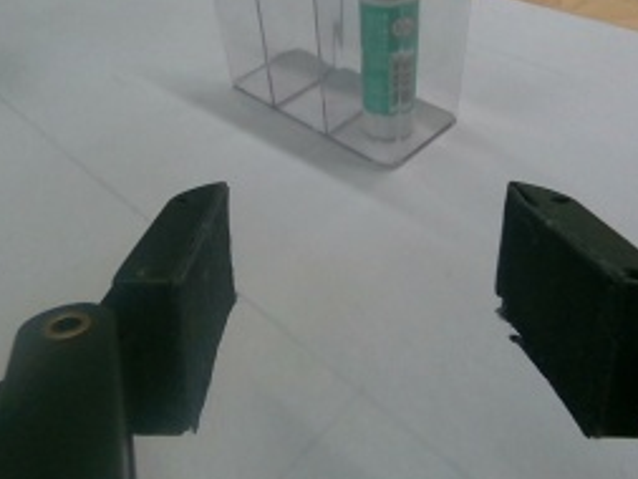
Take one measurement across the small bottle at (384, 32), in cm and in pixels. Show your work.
Physical span: about 2.2 cm
Edge pixels: (361, 32), (417, 32)
Span in pixels = 417 - 361 = 56 px
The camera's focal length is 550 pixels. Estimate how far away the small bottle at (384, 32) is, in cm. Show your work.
Depth = focal length * physical span / span in pixels = 550 * 2.2 / 56 = 21.6 cm
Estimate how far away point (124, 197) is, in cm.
26.9
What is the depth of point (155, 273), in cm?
7.2
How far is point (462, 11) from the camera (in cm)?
24.1
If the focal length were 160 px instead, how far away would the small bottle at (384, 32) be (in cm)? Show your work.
Depth = focal length * physical span / span in pixels = 160 * 2.2 / 56 = 6.3 cm
